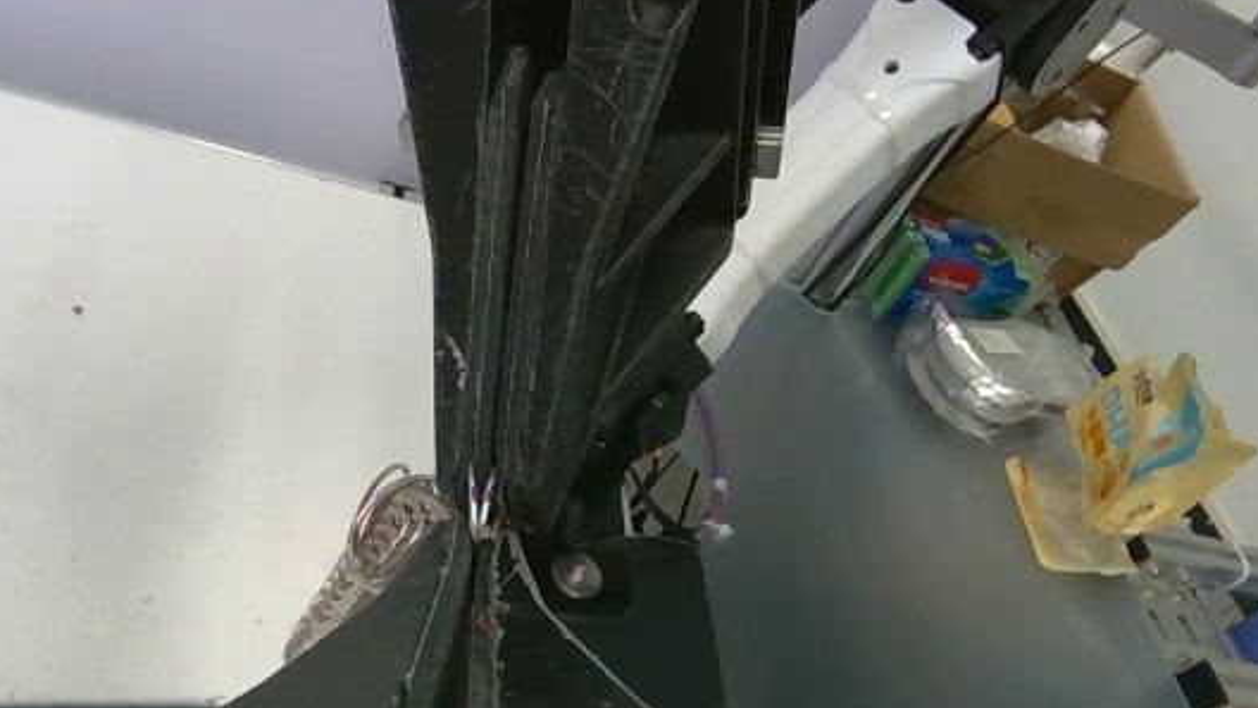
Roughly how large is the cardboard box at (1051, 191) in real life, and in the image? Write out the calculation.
Actual size ≈ 18.3 cm
Opposite edges: (985, 223), (1168, 136)
Apparent size = sqrt((1168 - 985)^2 + (223 - 136)^2) = 203 px
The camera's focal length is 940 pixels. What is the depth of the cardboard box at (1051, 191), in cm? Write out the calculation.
Depth = focal length * actual size / apparent size = 940 * 18.3 / 203 = 84.7 cm
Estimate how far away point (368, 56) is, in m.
0.70
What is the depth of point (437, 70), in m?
0.14
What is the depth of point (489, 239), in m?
0.14
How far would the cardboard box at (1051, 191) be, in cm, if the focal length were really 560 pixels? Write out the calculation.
Depth = focal length * actual size / apparent size = 560 * 18.3 / 203 = 50.5 cm
